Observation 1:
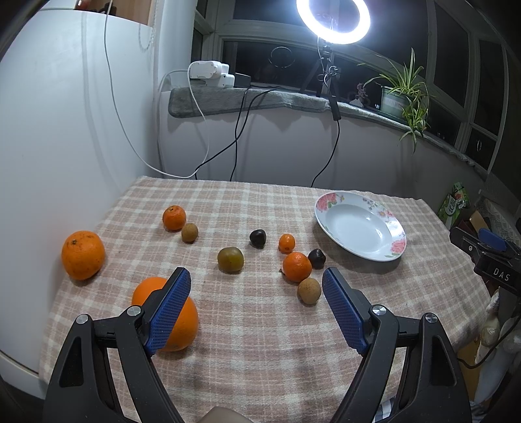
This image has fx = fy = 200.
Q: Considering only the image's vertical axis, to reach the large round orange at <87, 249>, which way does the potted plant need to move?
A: down
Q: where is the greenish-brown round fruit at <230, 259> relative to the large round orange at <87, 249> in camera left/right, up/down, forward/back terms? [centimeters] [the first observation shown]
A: 18.8 right; 1.0 down; 5.1 forward
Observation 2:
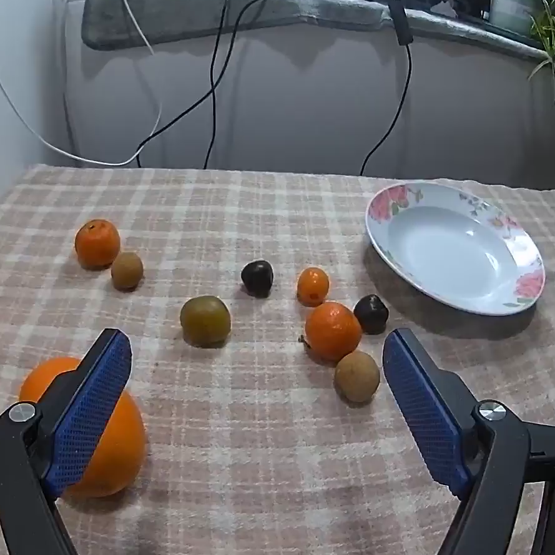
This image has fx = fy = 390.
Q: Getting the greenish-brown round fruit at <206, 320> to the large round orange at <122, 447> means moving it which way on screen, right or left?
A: left
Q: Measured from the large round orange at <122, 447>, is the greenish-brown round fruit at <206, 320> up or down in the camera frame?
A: up
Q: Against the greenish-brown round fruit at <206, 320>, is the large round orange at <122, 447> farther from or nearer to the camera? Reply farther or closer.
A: closer
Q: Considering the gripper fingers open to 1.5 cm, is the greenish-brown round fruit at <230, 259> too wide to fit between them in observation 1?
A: yes
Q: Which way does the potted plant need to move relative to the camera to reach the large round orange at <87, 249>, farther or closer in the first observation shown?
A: closer
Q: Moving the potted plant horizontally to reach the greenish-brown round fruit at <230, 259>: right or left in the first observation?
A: left
